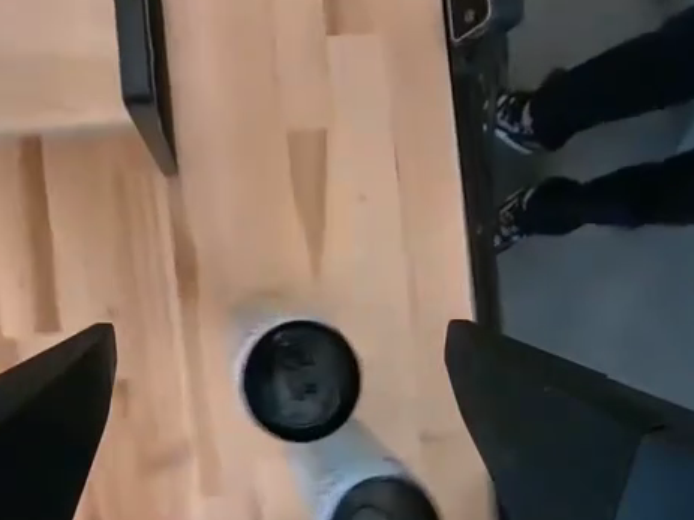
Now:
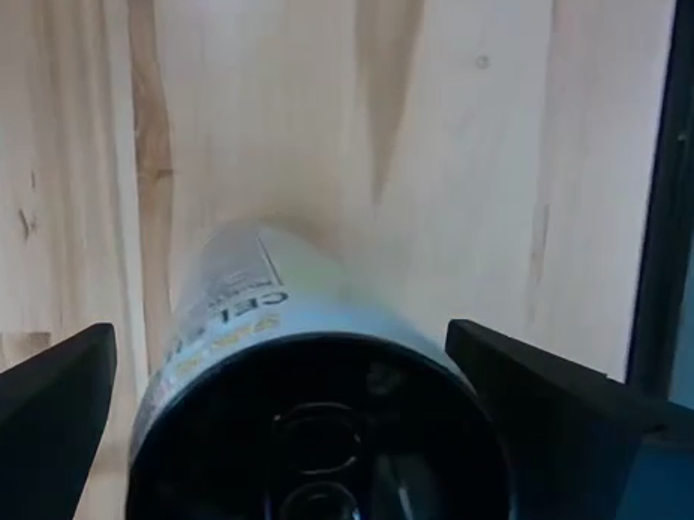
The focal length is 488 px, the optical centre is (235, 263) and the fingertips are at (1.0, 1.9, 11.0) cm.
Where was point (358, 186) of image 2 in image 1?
[304, 270]
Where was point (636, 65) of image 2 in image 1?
[445, 195]
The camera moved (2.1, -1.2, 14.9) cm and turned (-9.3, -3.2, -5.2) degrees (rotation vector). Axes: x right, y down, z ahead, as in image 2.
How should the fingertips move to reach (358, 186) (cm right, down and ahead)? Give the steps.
In image 1: (304, 270)
Lens distortion: small
Without the rotation = (304, 270) rotated by (9.3, 3.2, 5.2) degrees = (336, 198)
Shift in x = 336 − 358 = -22 px
Pixels from centre = 336 − 235 = 101 px
Depth = (focal length × move right − pixels from centre × move ahead) ÷ shift = (488 × 2.1 − 101 × 14.9) ÷ (-22) = (1024.8 − 1504.9) ÷ (-22) = -480.1 ÷ (-22) = 21.8 cm
Right of the camera = (x − centre x) × depth ÷ focal length = (358 − 235) × 21.8 ÷ 488 = 5.5 cm
Down from the camera = (y − centre y) × depth ÷ focal length = (186 − 263) × 21.8 ÷ 488 = -3.4 cm
From the fingertips = (right, down, depth) − fingertips = (5.5, -3.4, 21.8) − (1.0, 1.9, 11.0) = (4.5, -5.3, 10.8) cm
Between the fingers? no
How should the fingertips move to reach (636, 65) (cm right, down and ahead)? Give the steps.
In image 1: (445, 195)
Lens distortion: small
Without the rotation = (445, 195) rotated by (9.3, 3.2, 5.2) degrees = (495, 131)
Shift in x = 495 − 636 = -141 px
Pixels from centre = 495 − 235 = 260 px
Depth = (focal length × move right − pixels from centre × move ahead) ÷ shift = (488 × 2.1 − 260 × 14.9) ÷ (-141) = (1024.8 − 3874) ÷ (-141) = -2849.2 ÷ (-141) = 20.2 cm
Right of the camera ≈ 16.9 cm
Down from the camera ≈ -8.3 cm
From the fingertips = (right, down, depth) − fingertips = (16.9, -8.3, 20.2) − (1.0, 1.9, 11.0) = (15.9, -10.2, 9.2) cm
Between the fingers? no
